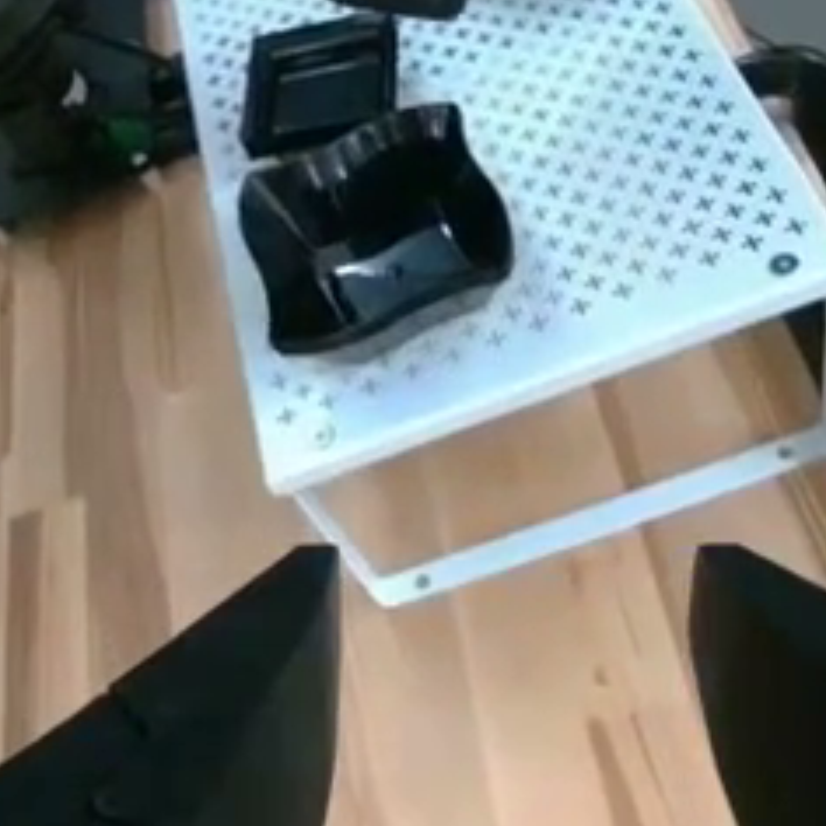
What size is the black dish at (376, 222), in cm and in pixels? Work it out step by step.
Real size: about 8.7 cm
Edges: (265, 285), (492, 184)
Size in the image = sqrt((492 - 265)^2 + (285 - 184)^2) = 248 px
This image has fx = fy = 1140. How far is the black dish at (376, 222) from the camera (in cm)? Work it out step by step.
Distance = focal length * real size / size in the image = 1140 * 8.7 / 248 = 40.0 cm
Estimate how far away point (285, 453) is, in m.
0.405
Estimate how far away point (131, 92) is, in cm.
70.5
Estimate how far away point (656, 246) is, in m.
0.412
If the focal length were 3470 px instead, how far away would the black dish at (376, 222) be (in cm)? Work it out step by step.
Distance = focal length * real size / size in the image = 3470 * 8.7 / 248 = 121.7 cm
